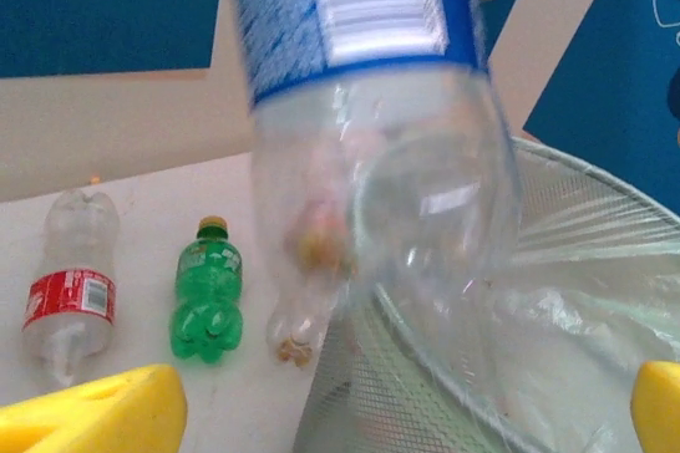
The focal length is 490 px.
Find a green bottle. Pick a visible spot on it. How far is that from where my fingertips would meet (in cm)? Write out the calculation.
Where the fingertips would meet: at (407, 389), depth ≈ 9.4 cm
Green bottle: at (206, 301), depth ≈ 42.6 cm
Ahead = object depth − fingertip depth = 42.6 − 9.4 = 33.2 cm
Right of the fingertips ≈ -17.0 cm
Down from the fingertips ≈ 4.8 cm
Straight-line distance = √(ahead² + right² + down²) = √(33.2² + (-17.0)² + 4.8²) = 37.6 cm
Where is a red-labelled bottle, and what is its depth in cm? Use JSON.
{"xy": [71, 298], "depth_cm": 38.1}
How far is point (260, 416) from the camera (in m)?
0.42
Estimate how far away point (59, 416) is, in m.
0.07
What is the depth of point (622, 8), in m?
0.67
